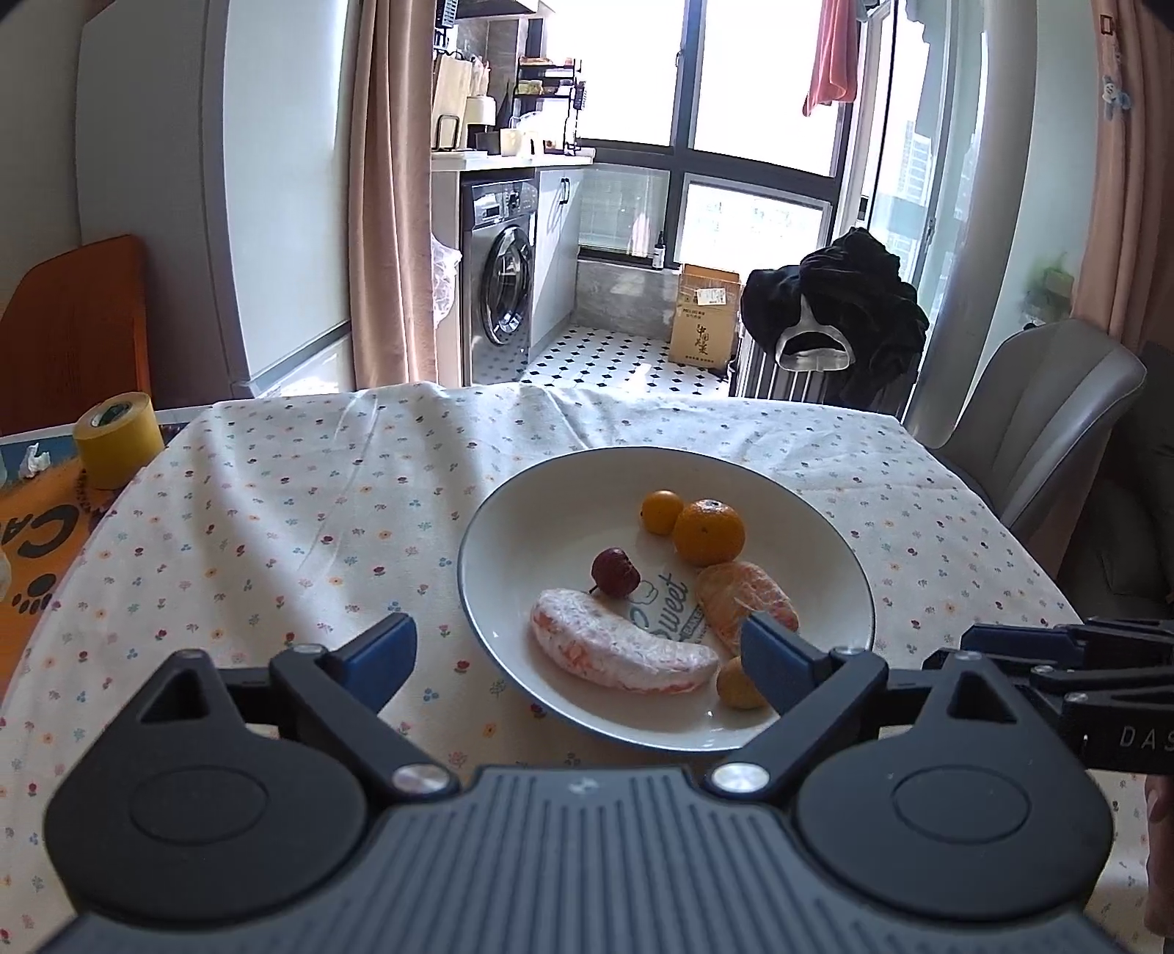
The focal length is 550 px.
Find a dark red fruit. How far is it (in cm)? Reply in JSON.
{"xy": [615, 571], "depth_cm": 27.6}
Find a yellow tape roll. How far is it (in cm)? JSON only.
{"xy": [118, 439], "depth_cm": 31.2}
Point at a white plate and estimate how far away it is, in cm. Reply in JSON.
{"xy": [558, 514], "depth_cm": 30.9}
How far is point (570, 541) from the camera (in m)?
0.304
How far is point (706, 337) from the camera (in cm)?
239.9
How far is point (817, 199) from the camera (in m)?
2.224
